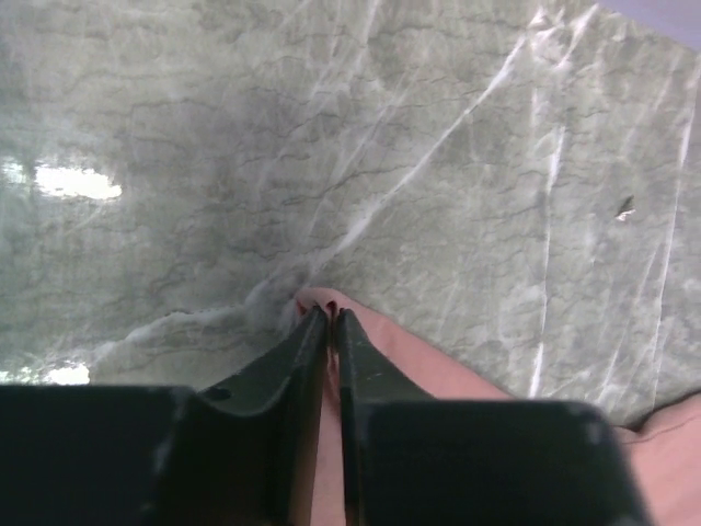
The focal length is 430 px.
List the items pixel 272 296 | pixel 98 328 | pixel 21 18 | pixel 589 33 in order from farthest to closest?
pixel 589 33 → pixel 272 296 → pixel 98 328 → pixel 21 18

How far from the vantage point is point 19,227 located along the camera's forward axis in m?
0.13

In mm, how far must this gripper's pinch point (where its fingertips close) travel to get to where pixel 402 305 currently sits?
48

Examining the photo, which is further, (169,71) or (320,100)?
(320,100)

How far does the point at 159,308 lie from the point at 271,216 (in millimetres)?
51

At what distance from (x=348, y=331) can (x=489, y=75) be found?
0.439 ft

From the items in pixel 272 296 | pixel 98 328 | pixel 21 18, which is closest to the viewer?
pixel 21 18

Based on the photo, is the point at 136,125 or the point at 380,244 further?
the point at 380,244

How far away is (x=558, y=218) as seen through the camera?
21.4 cm

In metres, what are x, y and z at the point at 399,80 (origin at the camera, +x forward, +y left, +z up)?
(0.167, -0.020, 0.072)

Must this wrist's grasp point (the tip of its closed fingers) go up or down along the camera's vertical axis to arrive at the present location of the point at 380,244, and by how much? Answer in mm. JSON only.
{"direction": "up", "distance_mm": 26}

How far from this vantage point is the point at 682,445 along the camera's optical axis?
0.954 feet

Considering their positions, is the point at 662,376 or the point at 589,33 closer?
the point at 589,33

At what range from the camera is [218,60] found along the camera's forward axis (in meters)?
0.14

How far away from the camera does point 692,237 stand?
26.1cm

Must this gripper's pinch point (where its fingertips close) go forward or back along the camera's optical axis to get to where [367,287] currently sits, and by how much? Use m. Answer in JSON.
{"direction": "forward", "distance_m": 0.030}

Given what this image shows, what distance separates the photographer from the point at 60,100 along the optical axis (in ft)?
0.41

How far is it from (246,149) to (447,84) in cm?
8.7

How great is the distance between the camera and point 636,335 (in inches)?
10.17

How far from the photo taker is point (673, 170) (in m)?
0.24

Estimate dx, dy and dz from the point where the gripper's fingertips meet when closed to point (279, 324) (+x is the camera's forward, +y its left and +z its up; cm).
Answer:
(1.8, 2.1, -0.5)

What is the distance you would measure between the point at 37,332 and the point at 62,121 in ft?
0.22

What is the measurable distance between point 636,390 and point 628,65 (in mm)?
193

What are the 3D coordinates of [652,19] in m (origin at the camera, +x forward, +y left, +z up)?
(0.211, -0.151, 0.122)

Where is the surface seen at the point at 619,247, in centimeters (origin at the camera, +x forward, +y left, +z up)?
(23.6, -15.1, 1.0)

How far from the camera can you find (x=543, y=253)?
215mm
